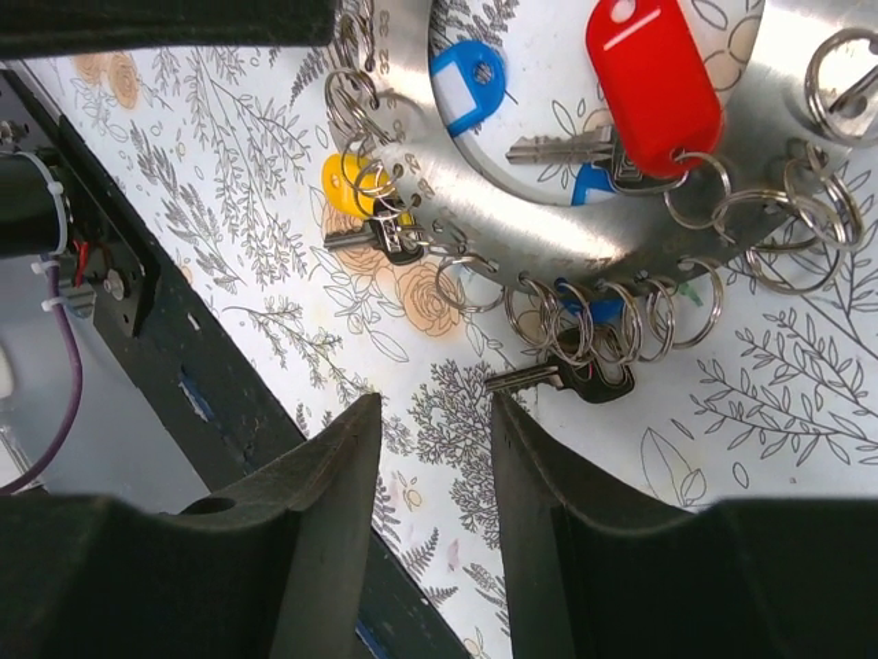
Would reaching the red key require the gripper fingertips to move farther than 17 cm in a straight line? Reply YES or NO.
NO
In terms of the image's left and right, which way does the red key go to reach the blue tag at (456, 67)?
left
